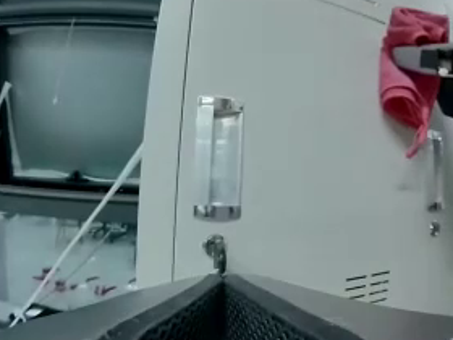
[request] For my lab report, what is the width of the door handle? Tell me briefly.
[reply] The door handle: about 41 millimeters.
[request] Longest side of the door handle — how long? Answer in a sentence.
[reply] I'd guess 108 millimeters.
[request] How far do you reckon the cloth @ (406, 75) is from the door handle @ (215, 157)? Answer in a sentence.
[reply] It comes to 239 millimeters.
